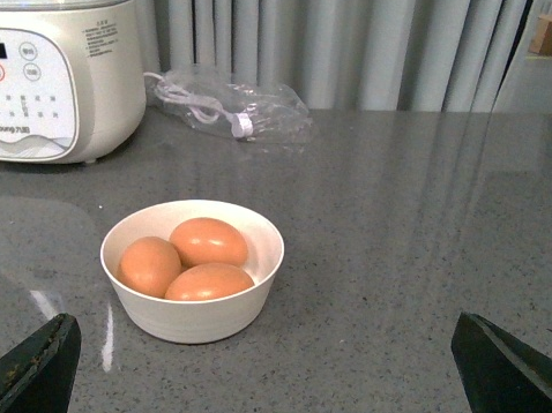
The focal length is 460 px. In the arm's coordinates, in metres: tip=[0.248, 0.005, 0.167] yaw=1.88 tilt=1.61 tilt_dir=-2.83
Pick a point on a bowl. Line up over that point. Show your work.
Bowl: pixel (195, 313)
Where the gripper would land: below the image
Gap right in the image ≈ -0.023 m
Gap up in the image ≈ 0.128 m
Image right, in the arm's axes = (cos(yaw), sin(yaw)) = (cos(1.88), sin(1.88)) = (-0.304, 0.953)
Image up, in the arm's axes = (-sin(yaw), cos(yaw)) = (-0.953, -0.304)
Move = gap right × image right + gap up × image up = -0.023 × (-0.304, 0.953) + 0.128 × (-0.953, -0.304) = (-0.115, -0.061) m
New position = tip + move = (0.248, 0.005) + (-0.115, -0.061) = (0.133, -0.056) m
Distance to move = √((-0.115)² + (-0.061)²) = 0.130 m
Lined up before the move (within 0.02 m)? 0.130 ≥ 0.02, so no
